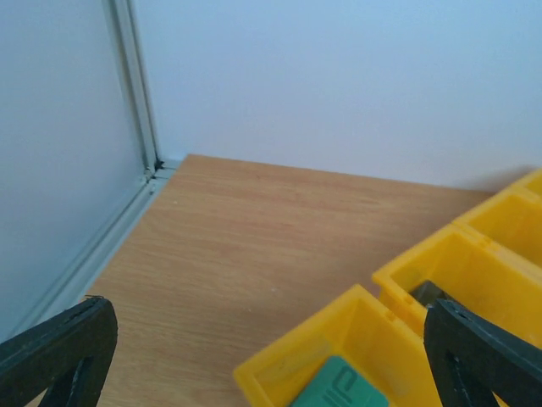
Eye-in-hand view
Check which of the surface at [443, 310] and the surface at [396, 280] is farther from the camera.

the surface at [396, 280]

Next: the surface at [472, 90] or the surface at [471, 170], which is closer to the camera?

the surface at [472, 90]

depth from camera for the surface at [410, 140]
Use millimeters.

~485 mm

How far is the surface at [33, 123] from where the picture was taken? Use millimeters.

~336 mm

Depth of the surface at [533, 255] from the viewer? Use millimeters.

~374 mm

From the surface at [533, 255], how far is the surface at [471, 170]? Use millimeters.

~164 mm

